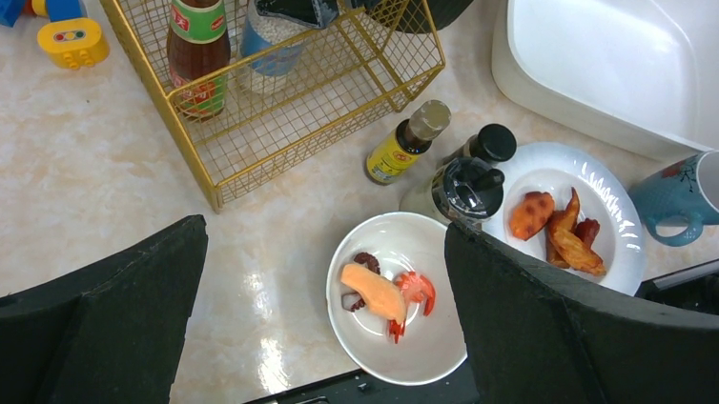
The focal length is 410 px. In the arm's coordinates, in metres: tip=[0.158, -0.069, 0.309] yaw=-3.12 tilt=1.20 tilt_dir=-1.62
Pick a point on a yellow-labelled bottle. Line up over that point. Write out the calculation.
Yellow-labelled bottle: at (405, 144)
Going straight down, the gripper lands at: (271, 284)
Gap right in the picture ≈ 0.113 m
Gap up in the picture ≈ 0.121 m
Picture right, in the arm's axes = (cos(yaw), sin(yaw)) = (cos(-3.12), sin(-3.12)) = (-1.000, -0.022)
Picture up, in the arm's axes = (-sin(yaw), cos(yaw)) = (0.022, -1.000)
Move = gap right × picture right + gap up × picture up = 0.113 × (-1.000, -0.022) + 0.121 × (0.022, -1.000) = (-0.110, -0.123) m
Target = tip + move = (0.158, -0.069) + (-0.110, -0.123) = (0.048, -0.192) m
Distance to move = √((-0.110)² + (-0.123)²) = 0.165 m
Lined up to begin with (within 0.02 m)? 0.165 ≥ 0.02, so no
